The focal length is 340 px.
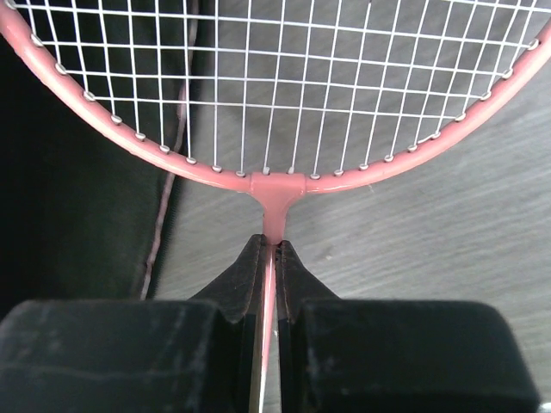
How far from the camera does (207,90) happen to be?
0.171m

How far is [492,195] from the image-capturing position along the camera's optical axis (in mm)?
164

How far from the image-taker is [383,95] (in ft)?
0.509

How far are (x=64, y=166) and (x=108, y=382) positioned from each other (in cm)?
19.8

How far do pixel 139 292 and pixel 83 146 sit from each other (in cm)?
10.6

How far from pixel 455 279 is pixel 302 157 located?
0.110m

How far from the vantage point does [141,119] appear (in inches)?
6.93

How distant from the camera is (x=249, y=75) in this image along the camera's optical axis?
16.4 cm

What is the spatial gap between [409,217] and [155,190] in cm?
14.3

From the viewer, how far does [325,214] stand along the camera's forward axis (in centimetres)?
18.7

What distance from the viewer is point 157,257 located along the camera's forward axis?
0.226 meters

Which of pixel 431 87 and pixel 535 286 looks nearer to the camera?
pixel 431 87

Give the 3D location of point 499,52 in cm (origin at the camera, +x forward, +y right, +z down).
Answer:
(13.8, 9.3, -6.4)

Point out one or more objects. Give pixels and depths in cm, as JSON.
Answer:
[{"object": "racket", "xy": [277, 183], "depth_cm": 12.7}]

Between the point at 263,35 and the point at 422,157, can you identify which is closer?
the point at 422,157

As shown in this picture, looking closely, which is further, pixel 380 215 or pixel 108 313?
pixel 380 215

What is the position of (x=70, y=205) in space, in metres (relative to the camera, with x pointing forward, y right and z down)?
(0.202, -0.125, -0.001)

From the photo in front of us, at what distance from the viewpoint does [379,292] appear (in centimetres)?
20.1
